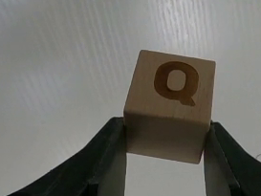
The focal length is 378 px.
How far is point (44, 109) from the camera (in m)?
0.285
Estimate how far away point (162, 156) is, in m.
0.147
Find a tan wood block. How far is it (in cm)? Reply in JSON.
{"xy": [170, 104], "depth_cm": 13.4}
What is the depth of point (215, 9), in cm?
24.8
